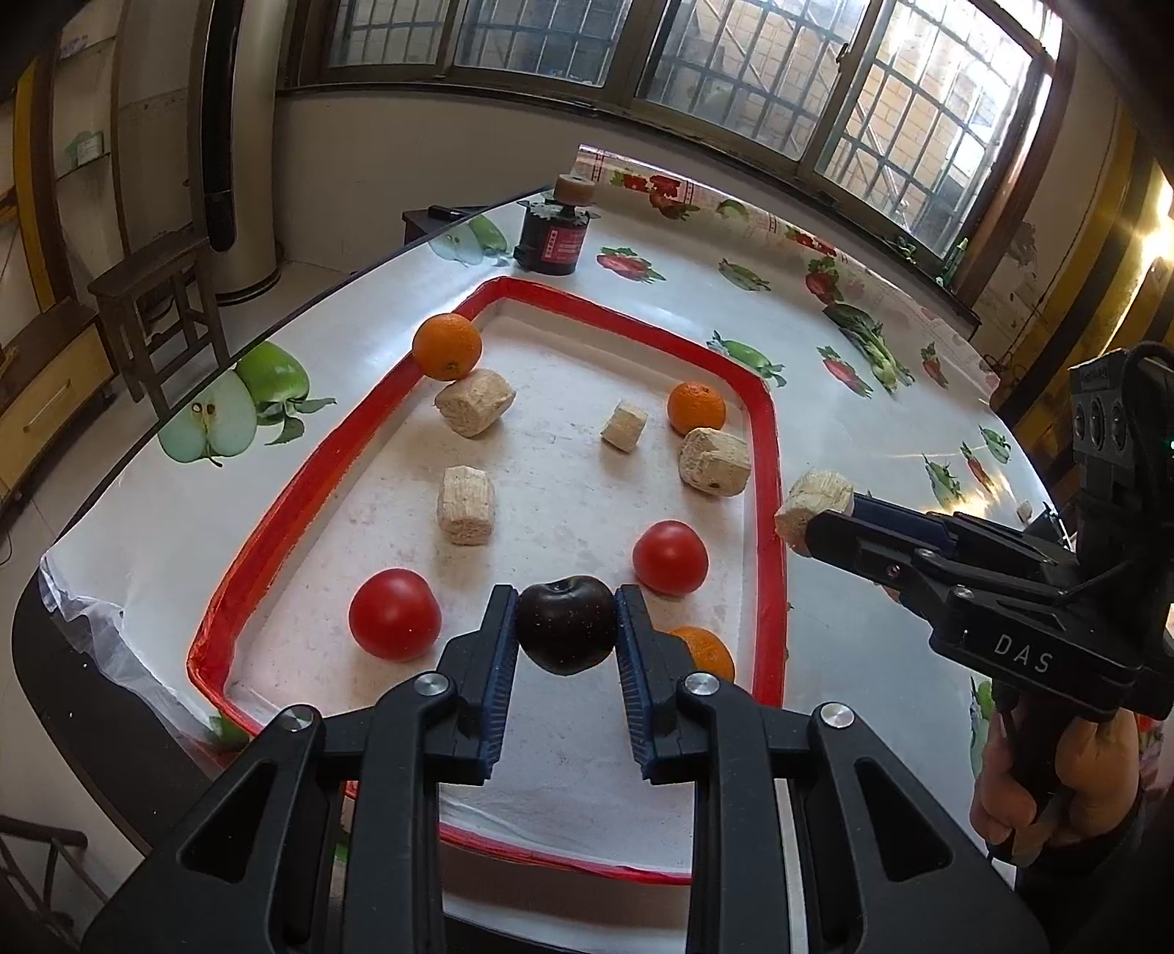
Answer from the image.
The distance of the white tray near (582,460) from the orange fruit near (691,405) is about 7.4 cm.
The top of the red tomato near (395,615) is 3.1 cm above the work surface.
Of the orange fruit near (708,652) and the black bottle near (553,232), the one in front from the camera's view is the orange fruit.
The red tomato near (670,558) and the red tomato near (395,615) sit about 11.0 cm from each other.
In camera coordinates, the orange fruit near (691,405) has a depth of 25.4 cm.
